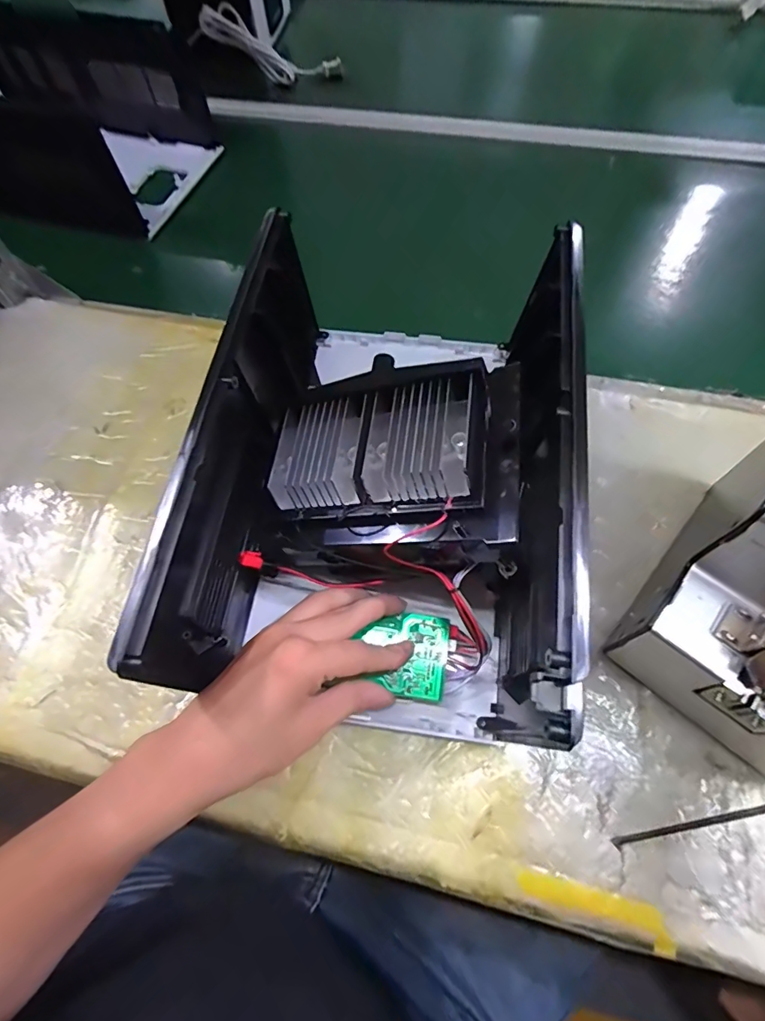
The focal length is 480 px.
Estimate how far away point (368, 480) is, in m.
0.26
